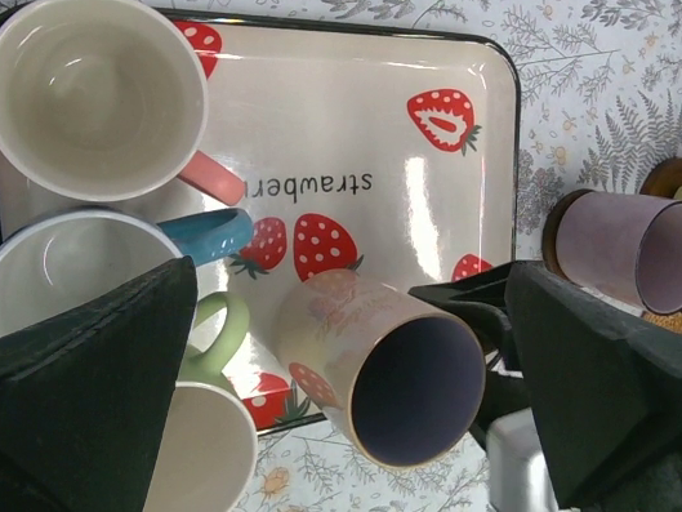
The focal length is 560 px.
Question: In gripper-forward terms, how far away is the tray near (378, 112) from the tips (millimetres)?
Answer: 220 mm

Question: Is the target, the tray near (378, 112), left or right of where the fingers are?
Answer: Right

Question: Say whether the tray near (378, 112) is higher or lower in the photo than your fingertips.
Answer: Higher

